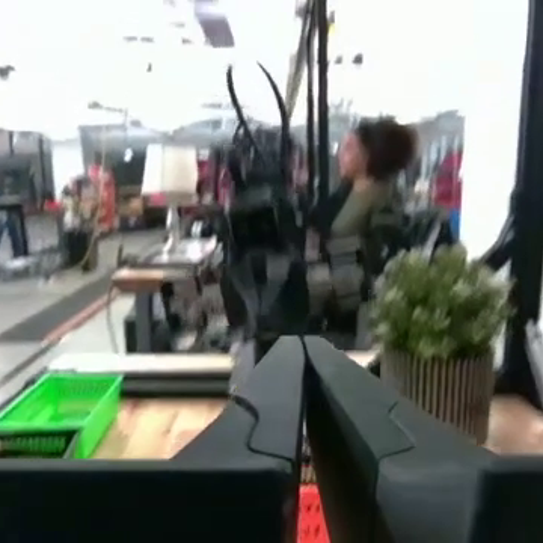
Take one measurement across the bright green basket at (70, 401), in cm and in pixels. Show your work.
Physical span ≈ 12.4 cm
Opposite edges: (25, 390), (112, 421)
Span in the image = √((112 − 25)² + (421 − 390)²) = 92 px
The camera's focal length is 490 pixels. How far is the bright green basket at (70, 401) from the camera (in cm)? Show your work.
Distance = focal length × physical span ÷ span in the image = 490 × 12.4 ÷ 92 = 66.0 cm
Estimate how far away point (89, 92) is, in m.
4.668
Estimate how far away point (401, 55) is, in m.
4.067
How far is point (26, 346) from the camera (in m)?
3.286
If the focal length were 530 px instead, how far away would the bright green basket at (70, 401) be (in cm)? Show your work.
Distance = focal length × physical span ÷ span in the image = 530 × 12.4 ÷ 92 = 71.4 cm
